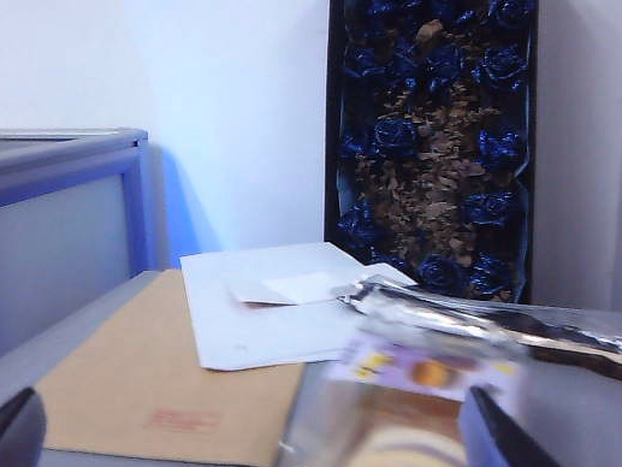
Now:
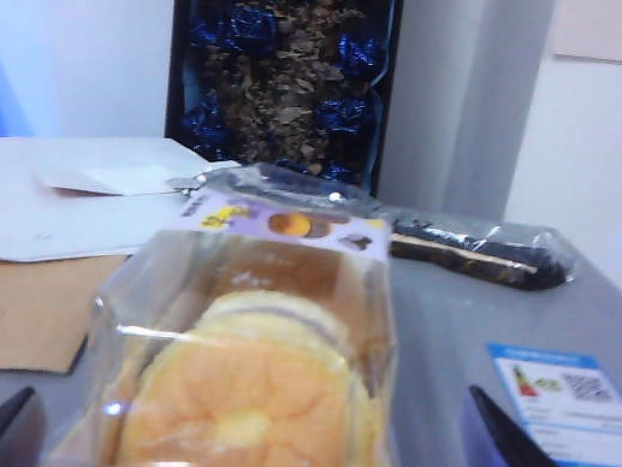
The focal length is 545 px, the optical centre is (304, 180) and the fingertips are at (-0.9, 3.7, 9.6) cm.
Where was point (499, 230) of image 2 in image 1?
out of view
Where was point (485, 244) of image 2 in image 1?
out of view
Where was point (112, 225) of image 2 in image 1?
[291, 334]
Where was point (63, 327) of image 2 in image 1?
[264, 430]
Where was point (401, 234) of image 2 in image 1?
[552, 338]
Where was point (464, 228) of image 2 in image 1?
[616, 330]
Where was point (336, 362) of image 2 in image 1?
out of view
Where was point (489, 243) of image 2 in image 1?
out of view
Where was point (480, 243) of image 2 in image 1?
out of view
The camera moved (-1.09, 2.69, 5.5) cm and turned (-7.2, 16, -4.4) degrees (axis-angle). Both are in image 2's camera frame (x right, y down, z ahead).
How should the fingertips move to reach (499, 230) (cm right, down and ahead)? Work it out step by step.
Same point in image 1: out of view, so can't triangulate
Depth by eye ≈ 30.4 cm
Right of the camera = (x − centre x) × depth / focal length = (499 − 304) × 30.4 / 545 = 10.9 cm
Down from the camera = (y − centre y) × depth / focal length = (230 − 180) × 30.4 / 545 = 2.8 cm
From the fingertips = (right, down, depth) − fingertips = (10.9, 2.8, 30.4) − (-0.9, 3.7, 9.6) = (11.8, -0.9, 20.8) cm
Would closing now pinch that exact spot? no
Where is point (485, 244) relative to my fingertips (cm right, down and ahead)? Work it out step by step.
Same point in image 1: out of view, so can't triangulate
Depth by eye ≈ 29.4 cm
Right of the camera = (x − centre x) × depth / focal length = (485 − 304) × 29.4 / 545 = 9.8 cm
Down from the camera = (y − centre y) × depth / focal length = (244 − 180) × 29.4 / 545 = 3.5 cm
From the fingertips = (right, down, depth) − fingertips = (9.8, 3.5, 29.4) − (-0.9, 3.7, 9.6) = (10.7, -0.2, 19.8) cm
Would closing now pinch that exact spot? no
